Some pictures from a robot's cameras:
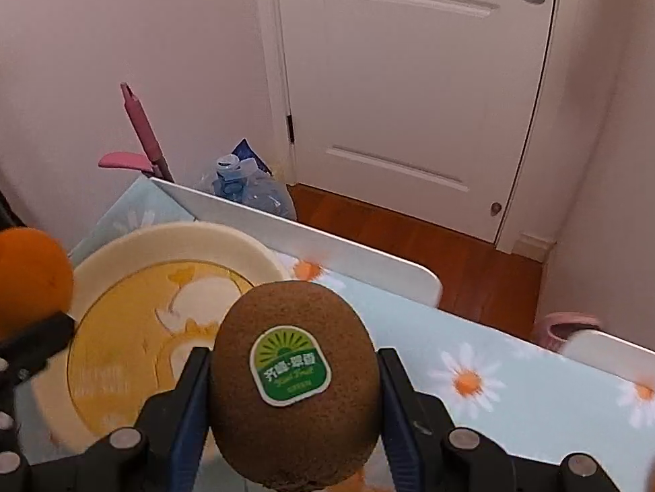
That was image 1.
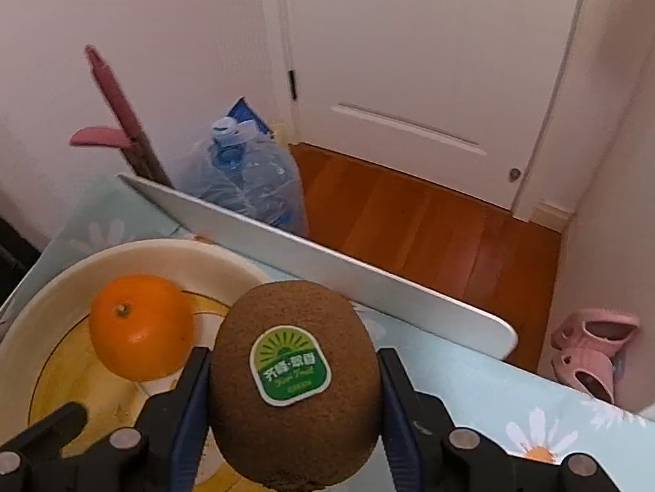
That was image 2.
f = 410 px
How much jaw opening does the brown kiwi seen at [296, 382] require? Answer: 4.3 centimeters
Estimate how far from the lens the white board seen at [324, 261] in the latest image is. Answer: 22.0 centimeters
